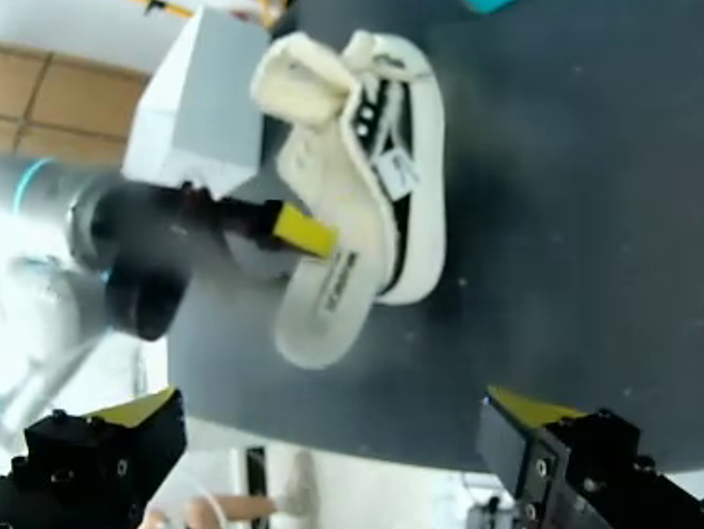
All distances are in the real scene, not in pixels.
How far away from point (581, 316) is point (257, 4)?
8.035 ft

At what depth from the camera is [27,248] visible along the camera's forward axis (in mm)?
277

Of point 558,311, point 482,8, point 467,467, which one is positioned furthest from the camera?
point 482,8

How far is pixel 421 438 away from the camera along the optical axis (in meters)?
0.307

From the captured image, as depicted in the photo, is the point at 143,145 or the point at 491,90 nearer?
the point at 491,90

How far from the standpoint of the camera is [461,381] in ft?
0.951

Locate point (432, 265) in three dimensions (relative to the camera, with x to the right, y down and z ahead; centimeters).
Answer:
(6.3, 0.1, 31.1)

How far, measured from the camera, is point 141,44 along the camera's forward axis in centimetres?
163.7

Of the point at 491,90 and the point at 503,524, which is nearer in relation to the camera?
the point at 491,90

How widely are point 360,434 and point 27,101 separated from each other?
1.764m

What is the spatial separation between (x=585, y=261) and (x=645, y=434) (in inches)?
4.73

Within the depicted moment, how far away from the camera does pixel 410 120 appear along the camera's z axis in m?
0.312

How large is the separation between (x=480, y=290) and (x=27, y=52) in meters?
1.998

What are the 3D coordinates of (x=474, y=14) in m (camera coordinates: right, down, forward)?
(0.118, -0.234, 0.316)

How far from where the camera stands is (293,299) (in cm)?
27.7

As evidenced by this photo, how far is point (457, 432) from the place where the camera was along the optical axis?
0.283 metres

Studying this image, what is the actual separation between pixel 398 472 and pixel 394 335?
1.039 meters

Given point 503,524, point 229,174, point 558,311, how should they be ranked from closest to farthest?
point 558,311 → point 229,174 → point 503,524

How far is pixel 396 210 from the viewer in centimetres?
29.8

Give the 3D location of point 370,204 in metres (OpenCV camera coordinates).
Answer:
(0.014, -0.047, 0.316)

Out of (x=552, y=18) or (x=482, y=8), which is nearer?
(x=552, y=18)

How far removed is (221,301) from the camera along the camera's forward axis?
0.608m

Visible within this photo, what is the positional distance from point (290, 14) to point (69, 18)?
5.651 feet
